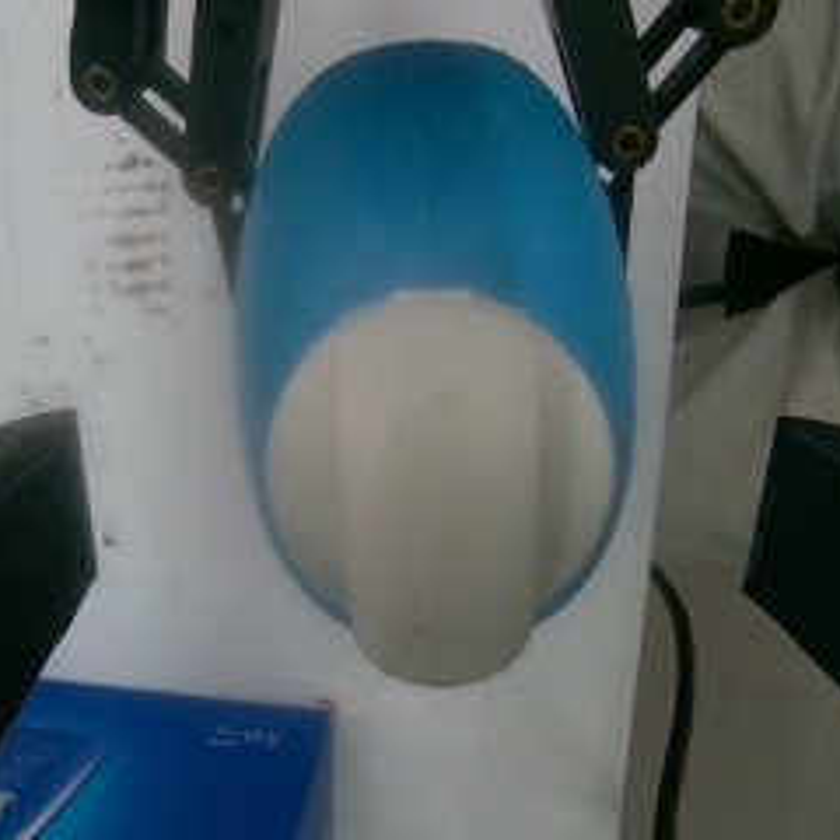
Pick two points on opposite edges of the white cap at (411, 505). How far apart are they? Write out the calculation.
Actual size ≈ 3.2 cm
Edges: (344, 606), (532, 324)
Apparent size = √((532 − 344)² + (606 − 324)²) = 339 px
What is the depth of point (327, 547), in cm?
7.3
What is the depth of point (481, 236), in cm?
7.9
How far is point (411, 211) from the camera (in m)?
0.081
